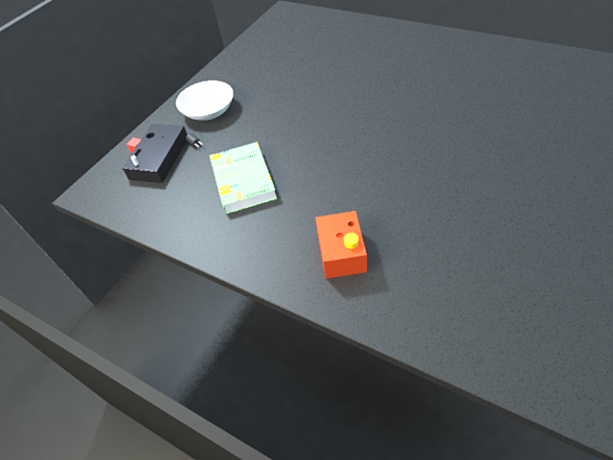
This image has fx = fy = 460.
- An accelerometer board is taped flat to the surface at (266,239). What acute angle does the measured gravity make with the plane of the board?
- 90 degrees
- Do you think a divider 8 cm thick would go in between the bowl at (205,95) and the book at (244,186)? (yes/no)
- yes
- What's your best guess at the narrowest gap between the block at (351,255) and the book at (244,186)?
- 15 cm
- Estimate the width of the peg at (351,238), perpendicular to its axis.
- 3 cm
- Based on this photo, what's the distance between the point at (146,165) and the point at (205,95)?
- 34 cm
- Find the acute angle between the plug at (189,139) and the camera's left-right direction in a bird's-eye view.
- 47 degrees
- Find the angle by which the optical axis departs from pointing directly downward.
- 39 degrees
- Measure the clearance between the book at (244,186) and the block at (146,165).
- 11 cm
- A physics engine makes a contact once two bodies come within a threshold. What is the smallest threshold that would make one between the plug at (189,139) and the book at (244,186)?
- 7 cm
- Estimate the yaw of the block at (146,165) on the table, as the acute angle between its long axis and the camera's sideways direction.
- 77 degrees
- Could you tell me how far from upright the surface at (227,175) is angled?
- 90 degrees
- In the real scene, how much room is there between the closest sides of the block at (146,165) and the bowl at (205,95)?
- 4 cm
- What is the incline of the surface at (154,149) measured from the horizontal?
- 0 degrees
